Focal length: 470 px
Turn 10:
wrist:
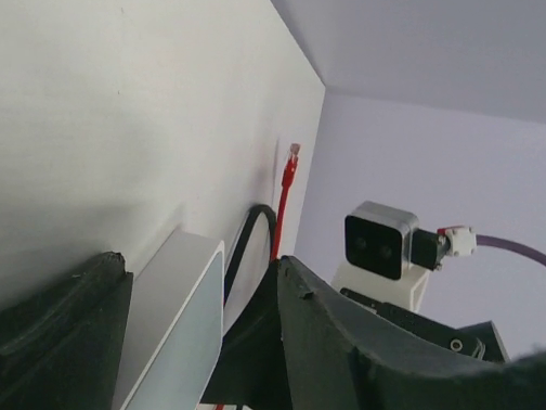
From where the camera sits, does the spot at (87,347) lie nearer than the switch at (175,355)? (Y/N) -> Y
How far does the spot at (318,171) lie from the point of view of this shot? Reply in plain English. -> About 79.7 cm from the camera.
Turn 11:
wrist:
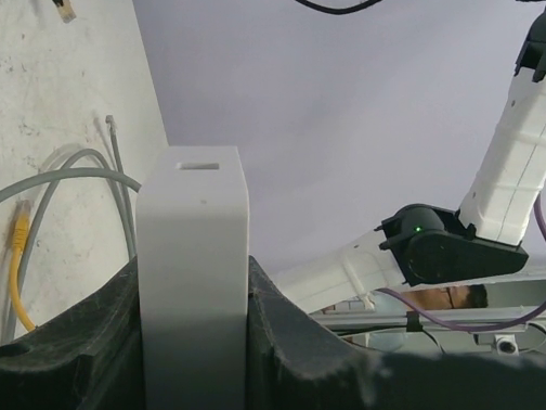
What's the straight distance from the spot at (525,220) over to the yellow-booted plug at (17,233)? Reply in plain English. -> About 49.6 cm apart.
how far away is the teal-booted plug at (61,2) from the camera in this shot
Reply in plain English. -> Roughly 43.3 cm from the viewpoint.
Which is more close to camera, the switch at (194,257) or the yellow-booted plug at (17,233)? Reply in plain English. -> The switch, by the look of it.
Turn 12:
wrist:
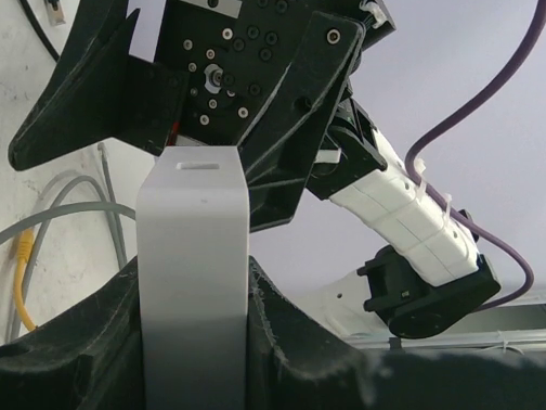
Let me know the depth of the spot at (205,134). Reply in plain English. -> Its depth is about 26.4 cm.
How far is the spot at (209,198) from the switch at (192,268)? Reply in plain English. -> approx 1.4 cm
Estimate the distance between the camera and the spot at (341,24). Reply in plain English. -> The camera is 20.9 cm from the spot at (341,24).
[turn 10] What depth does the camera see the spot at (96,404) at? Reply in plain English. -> The depth is 10.9 cm.
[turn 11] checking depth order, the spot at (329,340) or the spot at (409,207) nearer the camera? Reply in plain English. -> The spot at (329,340) is nearer the lens.
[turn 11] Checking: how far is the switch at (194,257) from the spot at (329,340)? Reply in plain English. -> My estimate is 3.0 cm.
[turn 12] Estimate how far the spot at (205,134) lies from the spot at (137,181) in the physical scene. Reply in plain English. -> About 45.8 cm.
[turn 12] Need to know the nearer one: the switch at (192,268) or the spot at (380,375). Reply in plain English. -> The spot at (380,375) is closer to the camera.
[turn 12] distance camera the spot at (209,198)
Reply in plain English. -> Roughly 9.1 cm from the viewpoint.
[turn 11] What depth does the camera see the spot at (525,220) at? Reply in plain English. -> Estimated at 52.3 cm.
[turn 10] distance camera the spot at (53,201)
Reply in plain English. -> Close to 10.1 cm.
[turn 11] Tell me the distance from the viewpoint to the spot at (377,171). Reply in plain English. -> Approximately 85.0 cm.
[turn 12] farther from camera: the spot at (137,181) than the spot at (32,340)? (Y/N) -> Y
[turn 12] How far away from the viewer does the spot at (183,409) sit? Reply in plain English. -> Looks like 10.1 cm.
